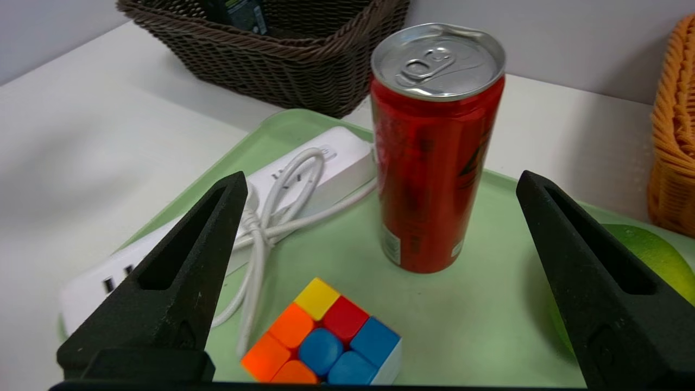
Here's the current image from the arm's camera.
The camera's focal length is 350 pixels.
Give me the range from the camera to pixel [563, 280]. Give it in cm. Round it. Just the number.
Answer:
9
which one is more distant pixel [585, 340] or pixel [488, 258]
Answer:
pixel [488, 258]
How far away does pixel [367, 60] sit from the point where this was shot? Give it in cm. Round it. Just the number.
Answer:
34
